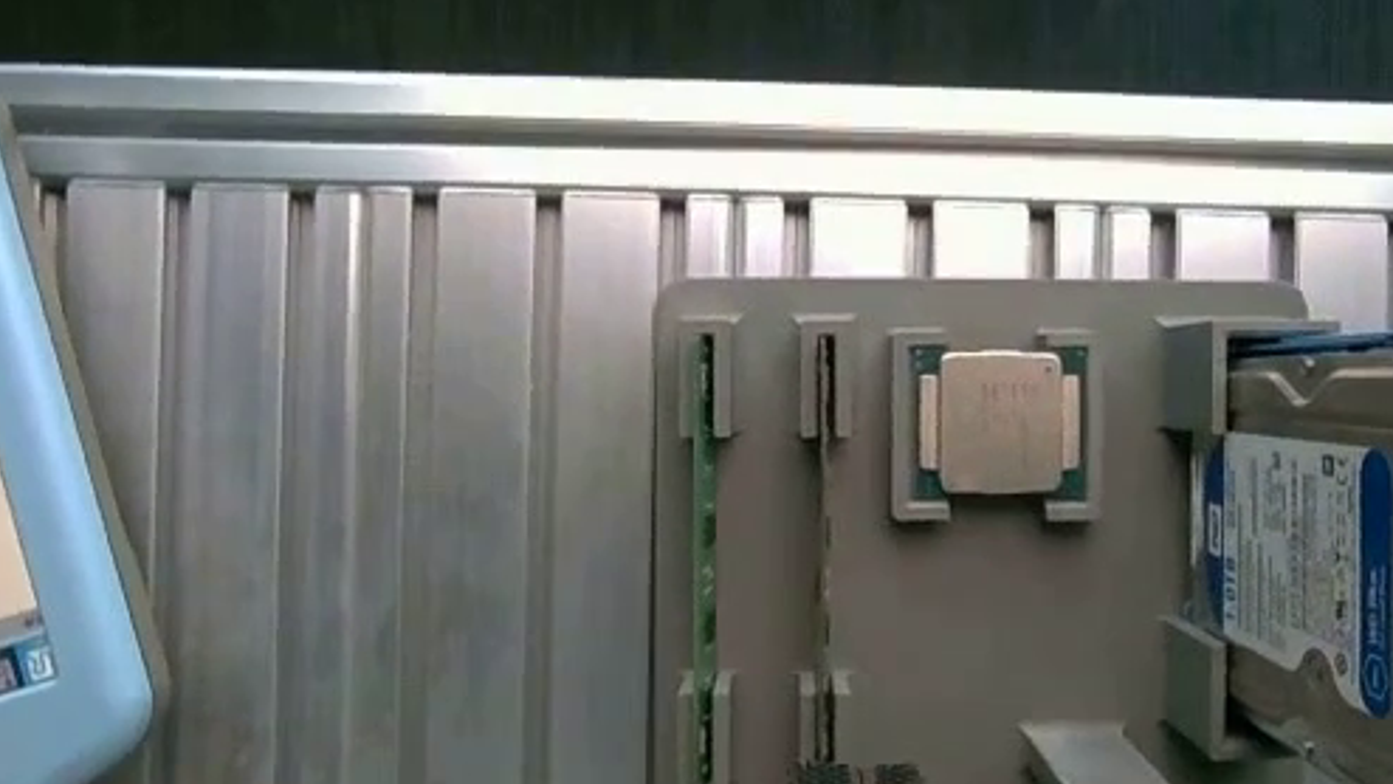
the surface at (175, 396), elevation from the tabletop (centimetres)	0
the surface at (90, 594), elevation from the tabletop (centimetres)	4
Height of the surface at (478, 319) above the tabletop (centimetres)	0
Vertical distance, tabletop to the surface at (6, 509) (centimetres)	4
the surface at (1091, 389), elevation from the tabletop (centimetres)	2
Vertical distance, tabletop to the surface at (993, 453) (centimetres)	2
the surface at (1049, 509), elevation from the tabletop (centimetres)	2
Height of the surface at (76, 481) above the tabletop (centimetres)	4
